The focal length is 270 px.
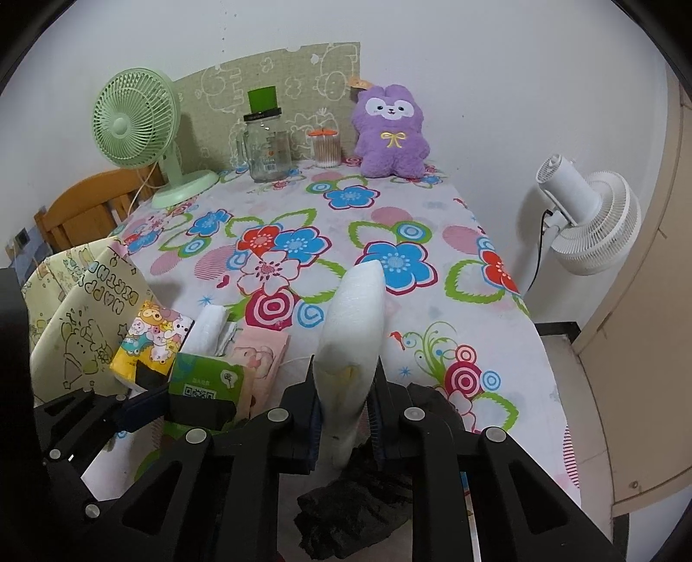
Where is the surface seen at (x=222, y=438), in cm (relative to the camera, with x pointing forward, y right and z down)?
(6.8, -3.8, 4.4)

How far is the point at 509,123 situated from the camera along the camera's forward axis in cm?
43.9

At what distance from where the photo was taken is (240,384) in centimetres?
13.5

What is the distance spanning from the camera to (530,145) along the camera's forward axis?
46.3 centimetres

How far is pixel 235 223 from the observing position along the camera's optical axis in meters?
0.35

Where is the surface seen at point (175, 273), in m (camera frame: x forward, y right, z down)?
(0.274, -0.202, -0.027)

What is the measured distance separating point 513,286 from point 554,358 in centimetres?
109.1

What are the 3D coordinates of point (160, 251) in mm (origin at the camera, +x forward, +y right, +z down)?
(315, -264, -64)

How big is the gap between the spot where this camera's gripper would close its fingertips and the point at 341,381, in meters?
0.05

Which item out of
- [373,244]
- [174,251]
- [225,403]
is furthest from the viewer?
[174,251]

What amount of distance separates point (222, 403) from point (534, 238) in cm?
86.8

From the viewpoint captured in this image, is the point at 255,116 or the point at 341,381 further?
the point at 255,116

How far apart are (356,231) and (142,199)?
734 millimetres

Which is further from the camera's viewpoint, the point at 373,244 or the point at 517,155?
the point at 517,155

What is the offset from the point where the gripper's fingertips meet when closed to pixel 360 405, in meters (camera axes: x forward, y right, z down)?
(-0.042, 0.005, 0.002)

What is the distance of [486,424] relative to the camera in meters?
0.14

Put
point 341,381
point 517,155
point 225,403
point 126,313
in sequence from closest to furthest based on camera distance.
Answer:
point 341,381 → point 225,403 → point 126,313 → point 517,155

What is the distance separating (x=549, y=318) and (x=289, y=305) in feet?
3.87

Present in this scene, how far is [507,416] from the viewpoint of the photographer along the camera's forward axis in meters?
0.14

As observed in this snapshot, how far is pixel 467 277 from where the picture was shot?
0.24 meters

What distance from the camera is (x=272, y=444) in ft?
0.22

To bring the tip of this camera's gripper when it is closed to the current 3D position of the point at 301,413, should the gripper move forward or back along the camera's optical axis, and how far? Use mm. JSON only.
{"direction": "back", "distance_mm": 48}

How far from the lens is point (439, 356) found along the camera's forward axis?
183 mm

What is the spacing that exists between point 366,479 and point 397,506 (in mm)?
21

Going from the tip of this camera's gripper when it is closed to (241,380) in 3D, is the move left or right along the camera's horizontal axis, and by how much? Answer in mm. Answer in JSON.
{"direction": "left", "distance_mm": 58}

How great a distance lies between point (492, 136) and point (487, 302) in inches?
20.10
